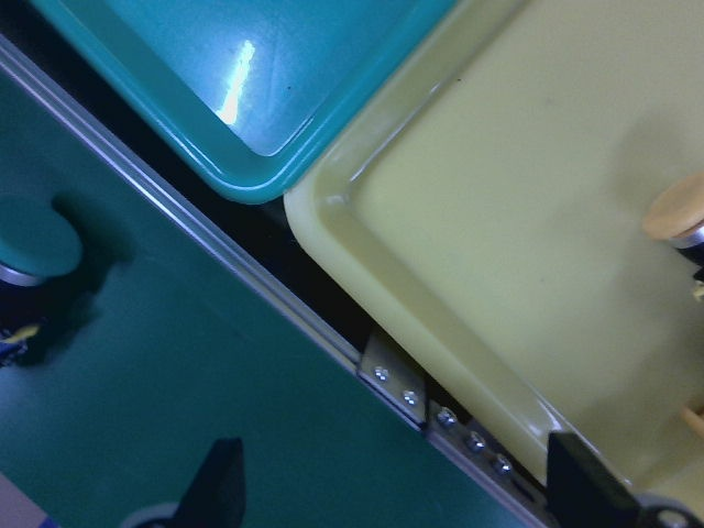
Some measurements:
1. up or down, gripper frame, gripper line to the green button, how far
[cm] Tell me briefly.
About 6.2 cm up.
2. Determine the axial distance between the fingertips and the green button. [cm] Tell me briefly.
Around 5.0 cm forward.
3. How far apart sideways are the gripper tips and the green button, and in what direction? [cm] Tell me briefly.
Close to 13.8 cm to the left.
